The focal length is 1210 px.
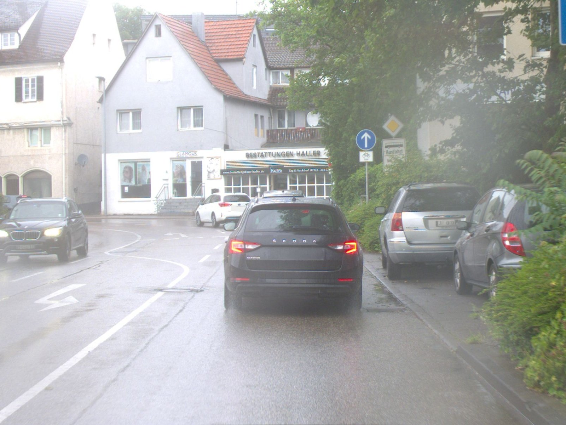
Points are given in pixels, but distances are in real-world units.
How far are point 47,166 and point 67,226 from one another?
4563 cm

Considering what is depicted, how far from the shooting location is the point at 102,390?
943cm

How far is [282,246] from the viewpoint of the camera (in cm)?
1436

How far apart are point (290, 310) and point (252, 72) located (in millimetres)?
59228

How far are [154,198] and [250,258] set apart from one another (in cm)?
5661

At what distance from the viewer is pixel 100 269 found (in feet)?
80.6

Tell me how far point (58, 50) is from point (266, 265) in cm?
6100

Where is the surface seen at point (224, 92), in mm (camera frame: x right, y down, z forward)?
(-3306, -6783, 68969)

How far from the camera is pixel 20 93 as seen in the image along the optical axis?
2914 inches

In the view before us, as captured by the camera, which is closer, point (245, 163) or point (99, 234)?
point (99, 234)

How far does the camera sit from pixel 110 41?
255 feet

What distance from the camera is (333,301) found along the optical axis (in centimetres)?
1446

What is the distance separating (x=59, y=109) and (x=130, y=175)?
239 inches

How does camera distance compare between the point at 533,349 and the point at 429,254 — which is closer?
the point at 533,349

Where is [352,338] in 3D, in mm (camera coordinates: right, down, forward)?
(733, 1309, 12695)

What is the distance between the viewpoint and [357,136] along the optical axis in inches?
1704

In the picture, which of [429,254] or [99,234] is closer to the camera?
[429,254]

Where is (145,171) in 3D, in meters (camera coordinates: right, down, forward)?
(-8.03, -2.40, 71.17)

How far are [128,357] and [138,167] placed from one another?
2372 inches

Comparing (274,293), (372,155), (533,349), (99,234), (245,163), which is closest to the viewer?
(533,349)

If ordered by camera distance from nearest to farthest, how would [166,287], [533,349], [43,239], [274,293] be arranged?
[533,349] < [274,293] < [166,287] < [43,239]

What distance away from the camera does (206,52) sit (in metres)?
70.3

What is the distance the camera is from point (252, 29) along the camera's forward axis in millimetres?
74636
